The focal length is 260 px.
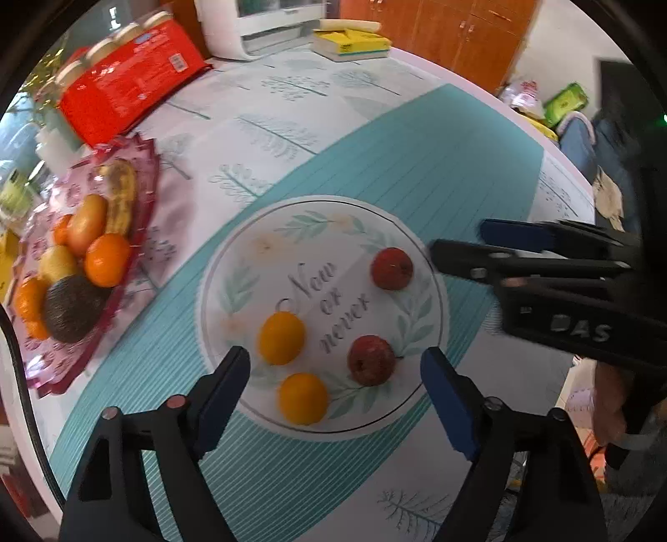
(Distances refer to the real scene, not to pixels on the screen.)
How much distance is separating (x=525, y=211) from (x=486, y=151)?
0.103 metres

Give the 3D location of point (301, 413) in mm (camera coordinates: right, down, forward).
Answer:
(-19, 80, 142)

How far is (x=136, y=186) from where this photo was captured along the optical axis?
0.176 m

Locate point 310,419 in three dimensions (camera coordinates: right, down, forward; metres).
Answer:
(-0.013, 0.085, 0.143)

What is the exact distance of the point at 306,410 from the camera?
0.142 meters

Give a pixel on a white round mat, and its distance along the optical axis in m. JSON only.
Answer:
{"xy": [250, 267], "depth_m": 0.202}

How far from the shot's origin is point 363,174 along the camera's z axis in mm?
242

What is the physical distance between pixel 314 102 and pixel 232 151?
0.141 metres

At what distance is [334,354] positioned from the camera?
0.594 feet

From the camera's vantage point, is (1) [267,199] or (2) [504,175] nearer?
(1) [267,199]

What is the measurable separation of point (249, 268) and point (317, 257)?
0.057m

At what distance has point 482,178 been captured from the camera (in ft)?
0.837

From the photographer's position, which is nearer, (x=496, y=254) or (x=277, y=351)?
(x=496, y=254)

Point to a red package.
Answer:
(125, 79)

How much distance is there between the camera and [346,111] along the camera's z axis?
0.285 meters

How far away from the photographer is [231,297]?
19.2cm

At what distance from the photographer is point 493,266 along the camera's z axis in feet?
0.311

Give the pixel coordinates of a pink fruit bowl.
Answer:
[144,196]

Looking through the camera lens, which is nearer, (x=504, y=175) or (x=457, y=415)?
(x=457, y=415)

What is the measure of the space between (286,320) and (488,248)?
12.6 centimetres
